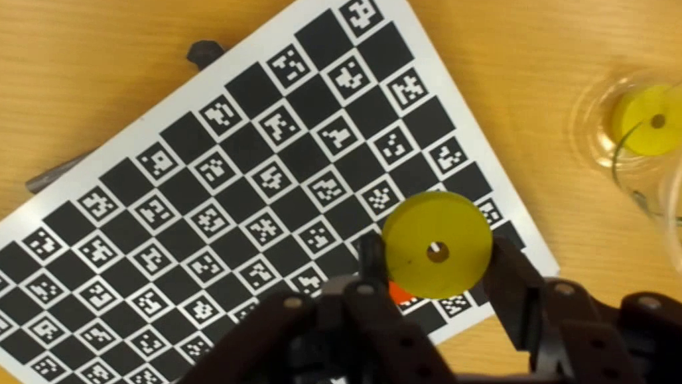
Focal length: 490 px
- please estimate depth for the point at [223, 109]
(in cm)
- 23.2 cm.
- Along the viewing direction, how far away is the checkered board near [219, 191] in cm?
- 24.8 cm.
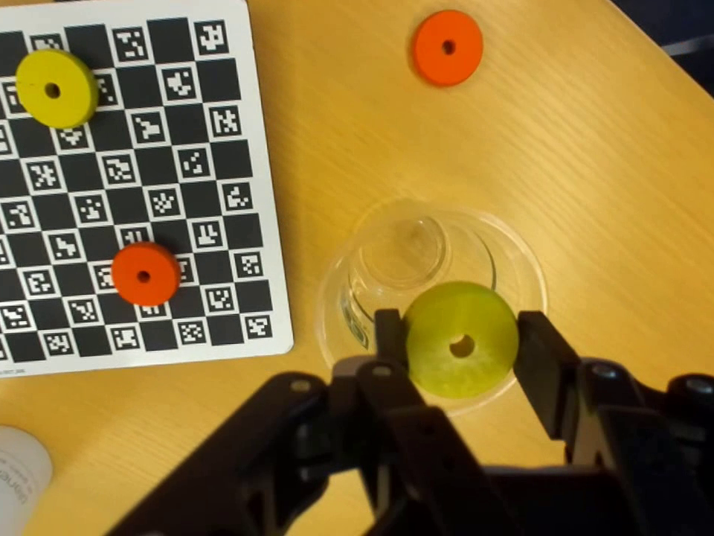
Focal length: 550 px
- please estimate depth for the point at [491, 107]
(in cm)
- 30.3 cm.
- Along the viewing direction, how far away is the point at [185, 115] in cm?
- 28.3 cm.
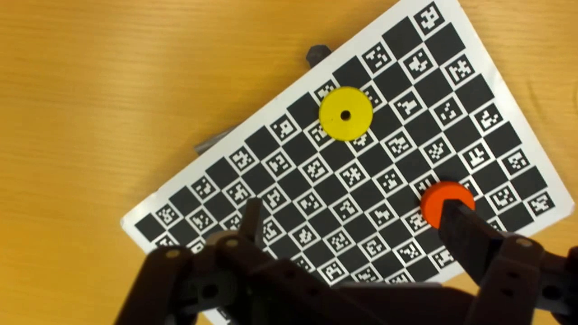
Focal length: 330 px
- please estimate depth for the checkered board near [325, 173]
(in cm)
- 25.1 cm.
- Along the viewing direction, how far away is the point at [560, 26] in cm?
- 22.7 cm.
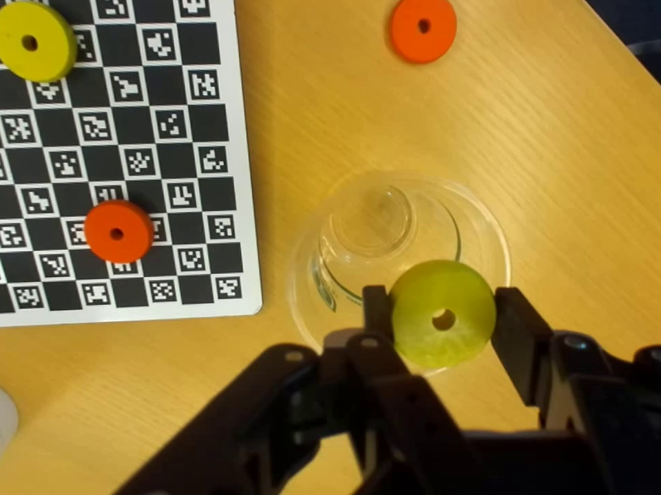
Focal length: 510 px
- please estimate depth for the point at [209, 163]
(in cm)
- 28.7 cm.
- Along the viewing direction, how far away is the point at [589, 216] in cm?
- 31.9 cm.
